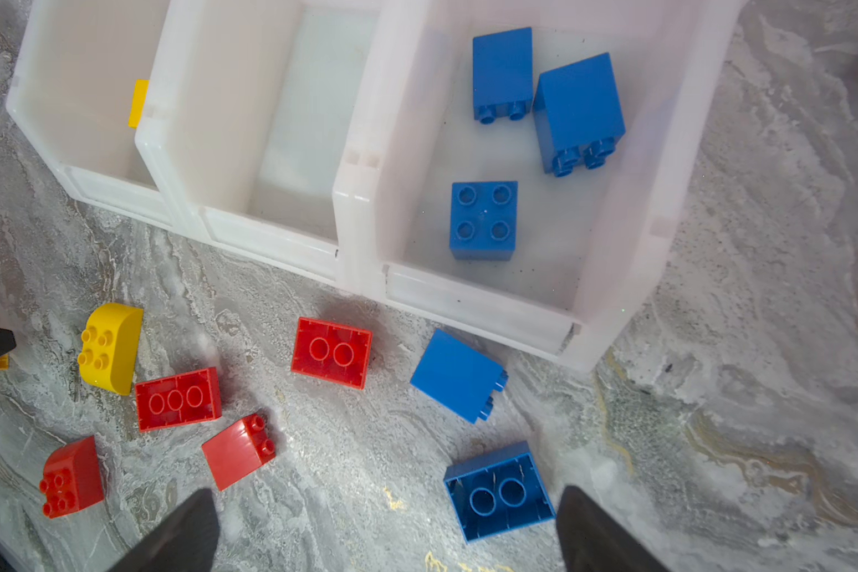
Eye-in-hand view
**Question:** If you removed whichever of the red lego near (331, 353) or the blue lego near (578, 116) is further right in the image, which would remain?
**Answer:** The red lego

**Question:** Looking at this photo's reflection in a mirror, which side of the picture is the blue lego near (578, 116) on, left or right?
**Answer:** Left

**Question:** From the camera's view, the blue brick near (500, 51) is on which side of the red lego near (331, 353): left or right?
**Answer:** Right

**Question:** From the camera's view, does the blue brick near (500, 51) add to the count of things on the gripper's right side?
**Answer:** Yes

